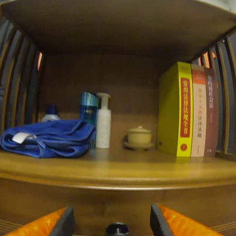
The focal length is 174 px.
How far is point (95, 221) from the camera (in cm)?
20.3
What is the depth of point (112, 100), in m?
0.564
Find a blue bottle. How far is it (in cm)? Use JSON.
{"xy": [89, 107], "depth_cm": 49.1}
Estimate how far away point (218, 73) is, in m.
0.430
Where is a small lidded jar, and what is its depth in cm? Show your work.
Location: (139, 137)
Opposite edges: (125, 138), (152, 138)
Apparent size = 152 - 125 = 27 px
True size ≈ 7.9 cm
Depth = focal length * true size / apparent size = 174 * 7.9 / 27 = 50.9 cm
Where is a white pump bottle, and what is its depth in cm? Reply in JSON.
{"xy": [103, 122], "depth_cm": 51.8}
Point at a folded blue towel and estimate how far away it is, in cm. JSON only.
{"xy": [49, 138], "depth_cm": 31.6}
